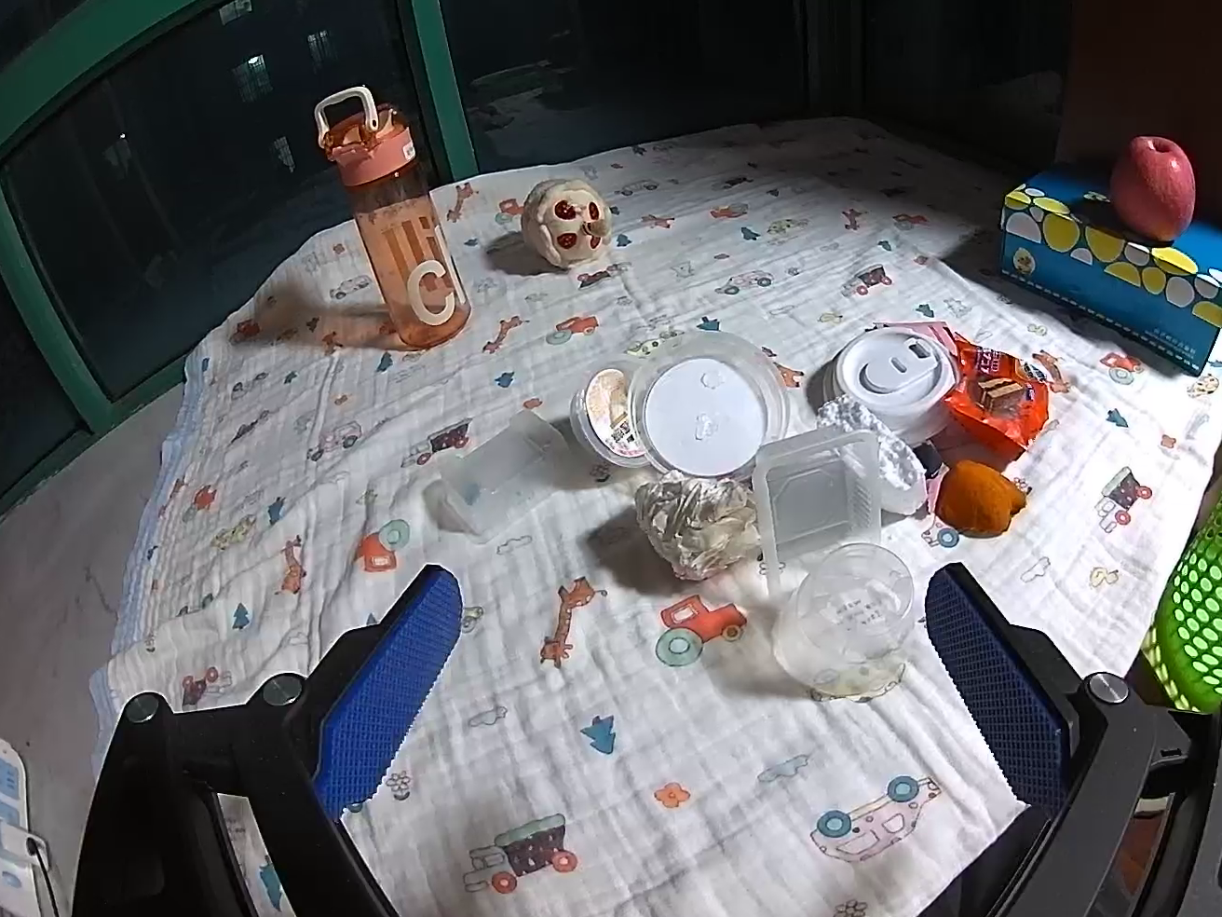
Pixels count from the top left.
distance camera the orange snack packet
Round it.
roughly 31 cm

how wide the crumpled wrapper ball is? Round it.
roughly 5 cm

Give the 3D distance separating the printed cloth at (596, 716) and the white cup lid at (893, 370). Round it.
roughly 27 cm

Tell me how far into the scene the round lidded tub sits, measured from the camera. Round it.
roughly 35 cm

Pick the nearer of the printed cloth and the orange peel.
the printed cloth

